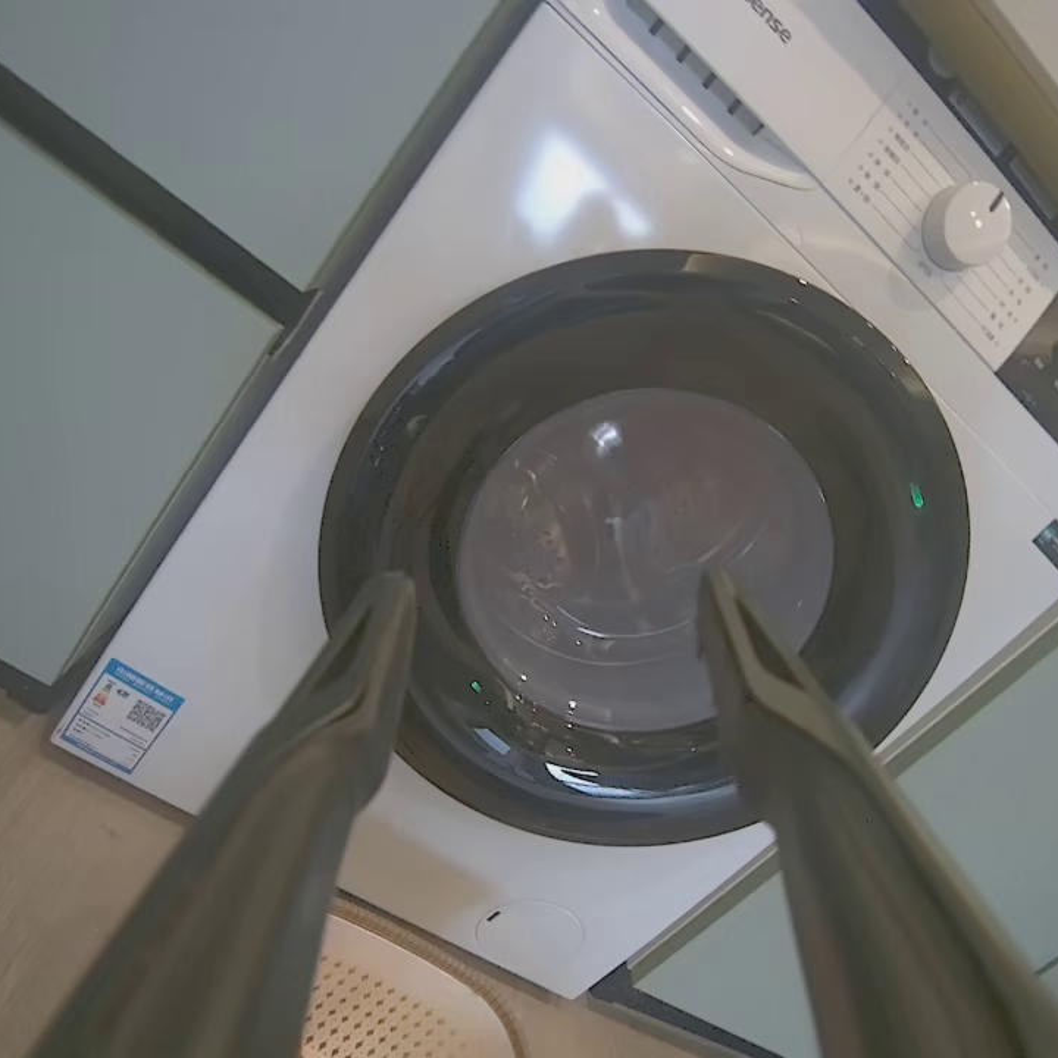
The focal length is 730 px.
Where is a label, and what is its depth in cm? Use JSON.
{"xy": [119, 722], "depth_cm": 61.6}
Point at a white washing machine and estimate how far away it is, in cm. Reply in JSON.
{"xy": [669, 365], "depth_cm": 49.2}
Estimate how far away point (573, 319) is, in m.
0.460
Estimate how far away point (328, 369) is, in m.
0.493
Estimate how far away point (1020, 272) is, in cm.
48.4
